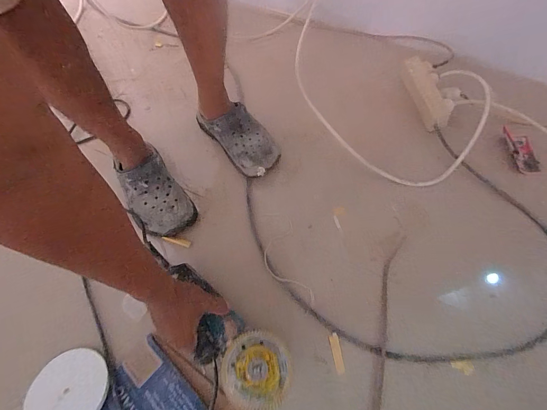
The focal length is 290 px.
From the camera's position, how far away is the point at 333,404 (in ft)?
1.489

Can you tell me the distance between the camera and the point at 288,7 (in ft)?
2.866

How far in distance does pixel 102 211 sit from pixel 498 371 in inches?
24.82

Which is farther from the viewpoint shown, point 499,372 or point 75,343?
point 75,343

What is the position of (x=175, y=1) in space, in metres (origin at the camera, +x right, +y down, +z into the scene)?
(-0.154, -0.321, 0.465)

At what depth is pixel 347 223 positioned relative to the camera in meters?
0.595

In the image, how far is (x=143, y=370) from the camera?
474mm

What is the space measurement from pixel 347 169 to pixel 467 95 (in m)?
0.334

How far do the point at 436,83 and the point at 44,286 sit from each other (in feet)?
3.026

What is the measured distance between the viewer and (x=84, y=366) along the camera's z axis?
470 mm

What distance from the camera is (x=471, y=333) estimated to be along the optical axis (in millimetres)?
513

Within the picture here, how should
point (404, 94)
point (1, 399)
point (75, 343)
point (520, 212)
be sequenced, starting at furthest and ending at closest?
point (404, 94)
point (520, 212)
point (75, 343)
point (1, 399)

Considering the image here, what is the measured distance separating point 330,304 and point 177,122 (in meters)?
0.536

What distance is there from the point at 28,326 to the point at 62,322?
0.163ft

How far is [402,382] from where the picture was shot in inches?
18.59

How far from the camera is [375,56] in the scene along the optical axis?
30.83 inches

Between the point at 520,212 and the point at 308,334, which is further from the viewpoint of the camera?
the point at 520,212

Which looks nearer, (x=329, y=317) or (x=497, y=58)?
(x=329, y=317)

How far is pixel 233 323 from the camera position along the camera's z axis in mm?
465

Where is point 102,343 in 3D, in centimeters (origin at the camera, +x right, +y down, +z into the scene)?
(-28.5, 23.1, 49.2)

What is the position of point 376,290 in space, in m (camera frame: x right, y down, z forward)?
(0.188, 0.156, 0.539)

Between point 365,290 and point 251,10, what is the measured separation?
872 millimetres

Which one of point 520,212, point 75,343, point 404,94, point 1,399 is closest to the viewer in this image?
point 1,399
